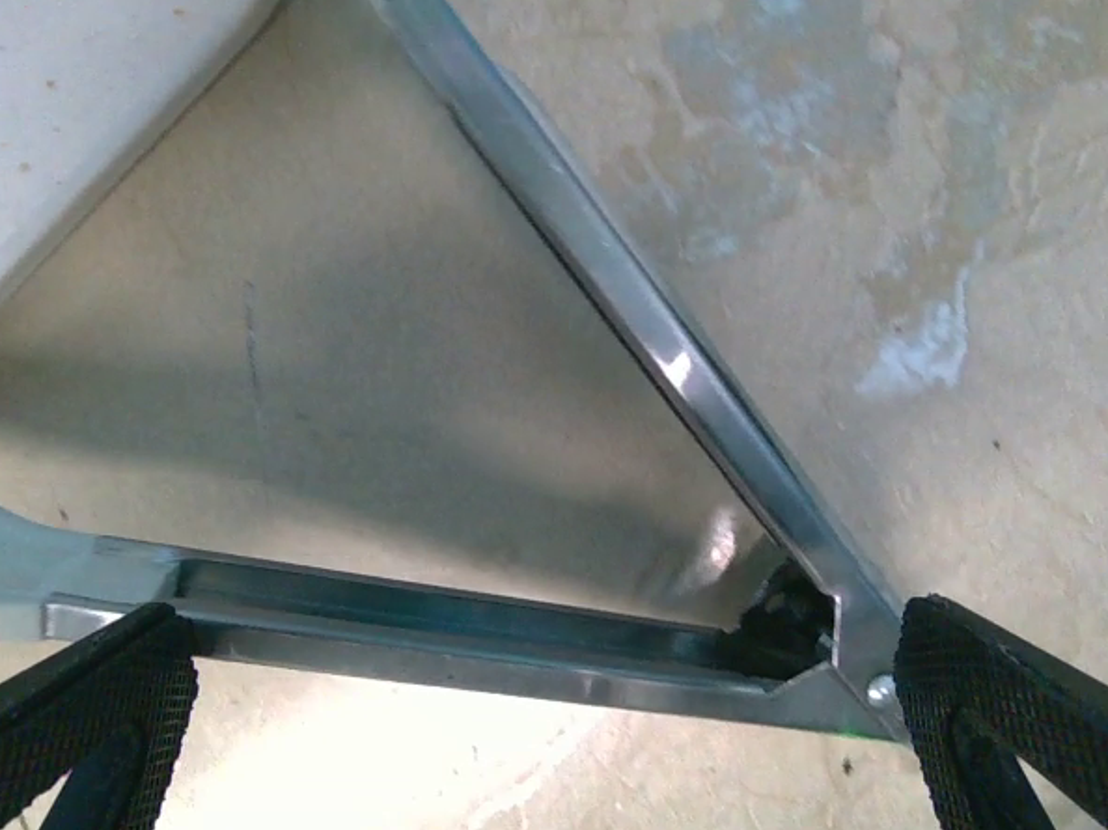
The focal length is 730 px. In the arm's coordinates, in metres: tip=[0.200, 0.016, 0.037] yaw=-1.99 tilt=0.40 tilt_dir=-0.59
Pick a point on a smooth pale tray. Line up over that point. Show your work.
Smooth pale tray: at (73, 49)
Where the gripper would land: (529, 552)
Error right in the image ≈ -0.075 m
Error up in the image ≈ 0.087 m
Image right, in the arm's axes = (cos(yaw), sin(yaw)) = (cos(-1.99), sin(-1.99)) = (-0.407, -0.913)
Image up, in the arm's axes = (-sin(yaw), cos(yaw)) = (0.913, -0.407)
Move = error right × image right + error up × image up = -0.075 × (-0.407, -0.913) + 0.087 × (0.913, -0.407) = (0.110, 0.033) m
New position = tip + move = (0.200, 0.016) + (0.110, 0.033) = (0.310, 0.049) m
Distance to move = √(0.110² + 0.033²) = 0.115 m
Lined up before moving (within 0.02 m)? 0.115 ≥ 0.02, so no
